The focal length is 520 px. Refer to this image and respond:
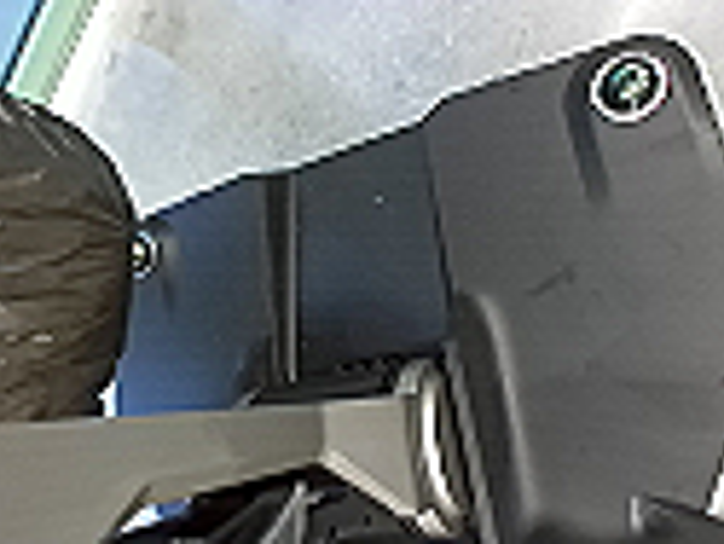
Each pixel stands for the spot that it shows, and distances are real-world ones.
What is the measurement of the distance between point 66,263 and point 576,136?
0.376m

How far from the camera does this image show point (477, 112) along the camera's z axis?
0.464 m

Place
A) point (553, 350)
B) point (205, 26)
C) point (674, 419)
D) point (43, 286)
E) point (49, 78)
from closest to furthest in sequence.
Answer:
1. point (43, 286)
2. point (674, 419)
3. point (553, 350)
4. point (205, 26)
5. point (49, 78)

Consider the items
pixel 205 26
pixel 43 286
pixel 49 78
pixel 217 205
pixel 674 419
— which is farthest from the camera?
pixel 49 78

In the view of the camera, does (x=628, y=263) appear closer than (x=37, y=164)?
No

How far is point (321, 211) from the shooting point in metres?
0.575

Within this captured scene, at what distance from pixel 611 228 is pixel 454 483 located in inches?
8.98

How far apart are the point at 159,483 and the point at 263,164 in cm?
75.3

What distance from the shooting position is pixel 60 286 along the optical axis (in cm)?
30.4

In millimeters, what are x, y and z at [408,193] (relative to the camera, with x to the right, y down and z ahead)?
(46, -78, 517)

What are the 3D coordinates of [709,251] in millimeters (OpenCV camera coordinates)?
(252, -15, 363)

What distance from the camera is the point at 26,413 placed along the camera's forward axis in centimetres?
29.5

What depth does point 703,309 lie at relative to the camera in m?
0.358

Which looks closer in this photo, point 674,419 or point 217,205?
point 674,419

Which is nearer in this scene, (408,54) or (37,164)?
(37,164)

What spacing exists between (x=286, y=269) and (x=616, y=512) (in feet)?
1.258

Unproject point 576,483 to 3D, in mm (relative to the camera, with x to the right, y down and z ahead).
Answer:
(157, 155, 373)

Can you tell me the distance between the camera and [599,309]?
0.391 m

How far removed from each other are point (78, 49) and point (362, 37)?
2.252 ft

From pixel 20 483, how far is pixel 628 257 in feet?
1.272

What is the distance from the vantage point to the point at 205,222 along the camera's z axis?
0.613 m

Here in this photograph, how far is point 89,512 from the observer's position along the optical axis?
0.183 meters

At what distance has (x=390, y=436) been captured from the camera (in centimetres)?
34.8
